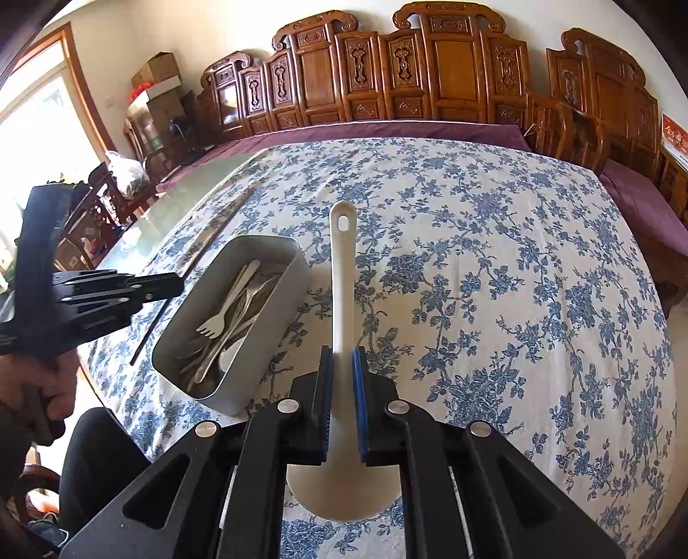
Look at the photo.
**I need to know which of pixel [316, 71] and pixel [449, 415] is farther from the camera.**
pixel [316, 71]

**So how far away from us is pixel [413, 292] in this picture (metres)? Leave out the unit.**
0.288

**I'd like to know the distance between pixel [193, 271] and pixel [449, 415]. Use metres. Leave out the unit.**
0.434

**I want to know how far pixel [416, 74] is from the camera. Use metres. Leave out the unit.**
0.885

**Is pixel [193, 271] more remote from the camera than pixel [236, 153]? Write 1 for yes and 0 for no.**
0

**Please tell me the depth of pixel [467, 301] as seen from the camera. Use metres. Leave out the unit.**
0.265

**Can you estimate how far pixel [416, 74] is from pixel [467, 301] (metres)? Leave out the unit.**
1.200

